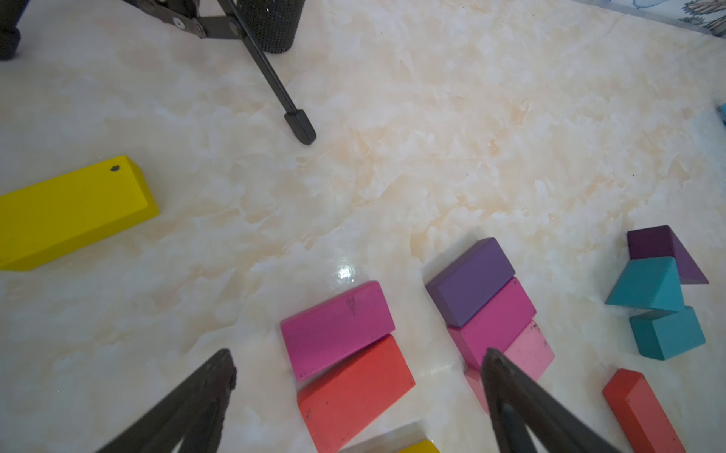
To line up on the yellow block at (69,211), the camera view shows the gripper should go up.
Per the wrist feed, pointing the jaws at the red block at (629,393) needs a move down.
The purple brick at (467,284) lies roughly 102 mm from the fingertips.
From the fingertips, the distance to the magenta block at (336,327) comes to 48 mm.
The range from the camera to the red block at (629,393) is 185 mm.
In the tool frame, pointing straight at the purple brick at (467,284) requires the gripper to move down.
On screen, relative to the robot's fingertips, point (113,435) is lower.
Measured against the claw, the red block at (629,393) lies right.
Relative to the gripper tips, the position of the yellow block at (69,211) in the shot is higher.
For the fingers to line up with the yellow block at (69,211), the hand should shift 136 mm left.
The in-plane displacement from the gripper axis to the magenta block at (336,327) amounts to 13 mm left and 25 mm down.
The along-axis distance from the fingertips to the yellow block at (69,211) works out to 46 mm.
